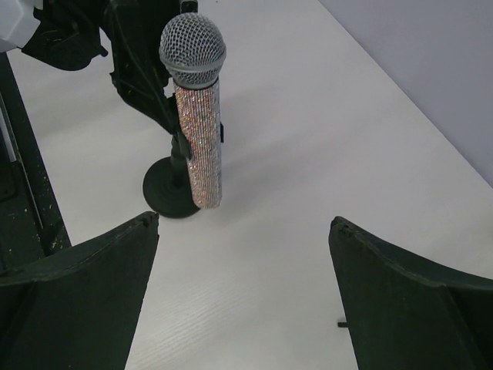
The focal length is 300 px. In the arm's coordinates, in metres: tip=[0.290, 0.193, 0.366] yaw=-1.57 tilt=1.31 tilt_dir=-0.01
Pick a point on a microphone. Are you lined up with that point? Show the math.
Microphone: pixel (192, 48)
Going straight down, the gripper lands at: (233, 291)
Gap right in the image ≈ -0.037 m
Gap up in the image ≈ 0.132 m
Image right, in the arm's axes = (cos(yaw), sin(yaw)) = (cos(-1.57), sin(-1.57)) = (0.001, -1.000)
Image up, in the arm's axes = (-sin(yaw), cos(yaw)) = (1.000, 0.001)
Move = gap right × image right + gap up × image up = -0.037 × (0.001, -1.000) + 0.132 × (1.000, 0.001) = (0.132, 0.037) m
Goal = tip + move = (0.290, 0.193) + (0.132, 0.037) = (0.422, 0.230) m
Distance to move = √(0.132² + 0.037²) = 0.137 m
Lined up (within 0.02 m)? 0.137 ≥ 0.02, so no
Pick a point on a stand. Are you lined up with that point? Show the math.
Stand: pixel (166, 188)
Going straight down, the gripper lands at: (233, 291)
Gap right in the image ≈ -0.117 m
Gap up in the image ≈ 0.160 m
Image right, in the arm's axes = (cos(yaw), sin(yaw)) = (cos(-1.57), sin(-1.57)) = (0.001, -1.000)
Image up, in the arm's axes = (-sin(yaw), cos(yaw)) = (1.000, 0.001)
Move = gap right × image right + gap up × image up = -0.117 × (0.001, -1.000) + 0.160 × (1.000, 0.001) = (0.160, 0.117) m
Goal = tip + move = (0.290, 0.193) + (0.160, 0.117) = (0.450, 0.310) m
Distance to move = √(0.160² + 0.117²) = 0.198 m
Lined up (within 0.02 m)? 0.198 ≥ 0.02, so no
